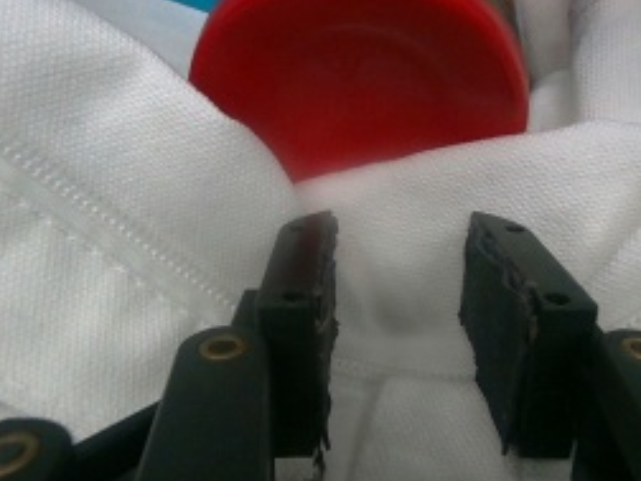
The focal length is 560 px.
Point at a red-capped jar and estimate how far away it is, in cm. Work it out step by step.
Pixel: (359, 52)
Endpoints: (194, 55), (520, 55)
Size in pixels = 520 - 194 = 326 px
Actual size ≈ 5.9 cm
Distance from the camera = focal length * actual size / size in pixels = 560 * 5.9 / 326 = 10.1 cm
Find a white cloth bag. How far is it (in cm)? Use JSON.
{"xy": [39, 187], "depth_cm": 9.2}
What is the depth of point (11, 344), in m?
0.091
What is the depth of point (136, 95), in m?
0.095
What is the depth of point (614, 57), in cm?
11.3
